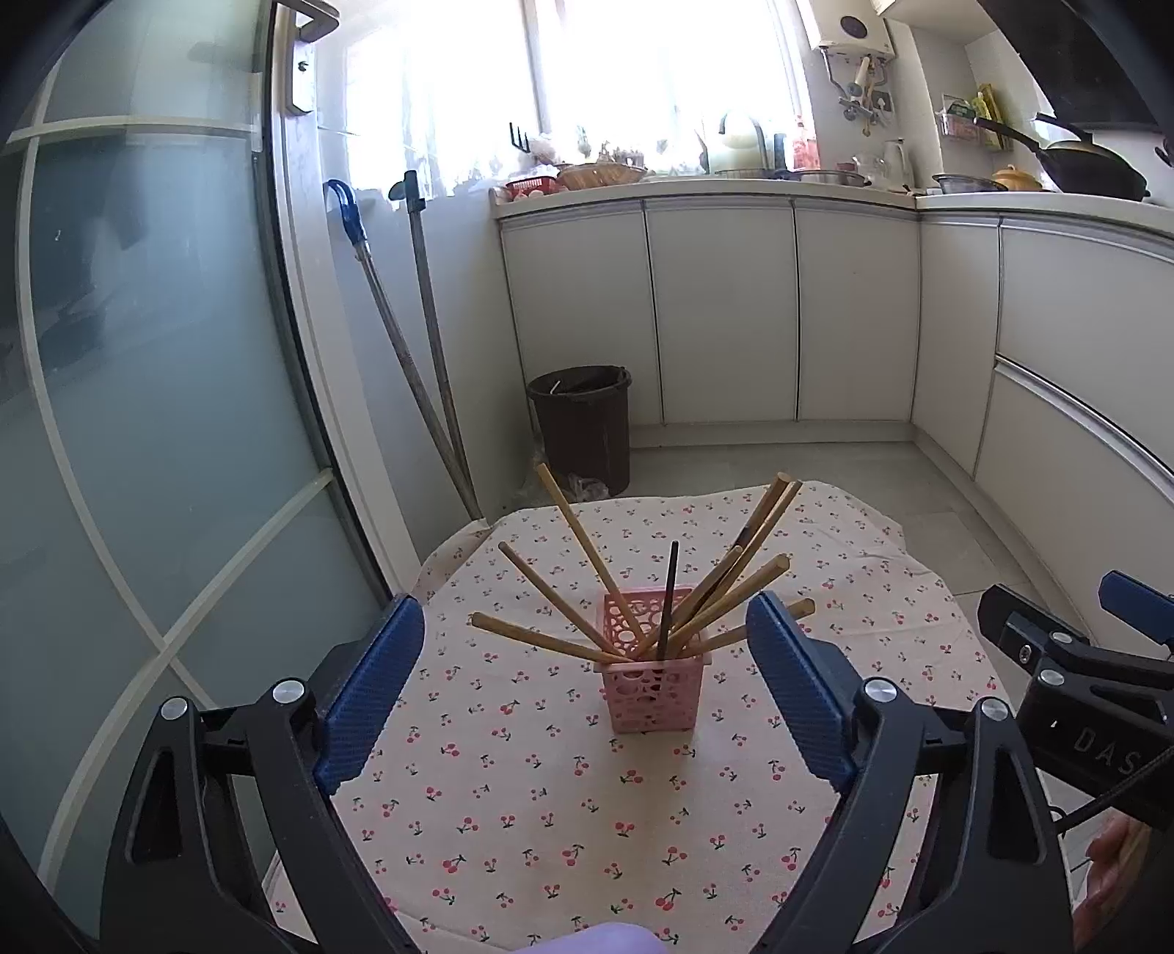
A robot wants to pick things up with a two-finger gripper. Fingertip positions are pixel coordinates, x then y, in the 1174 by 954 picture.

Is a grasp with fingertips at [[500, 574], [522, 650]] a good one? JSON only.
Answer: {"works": false, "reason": "off_balance"}

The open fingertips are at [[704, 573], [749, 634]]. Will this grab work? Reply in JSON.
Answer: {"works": true}

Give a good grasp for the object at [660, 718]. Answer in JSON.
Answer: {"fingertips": [[642, 589], [766, 633]]}

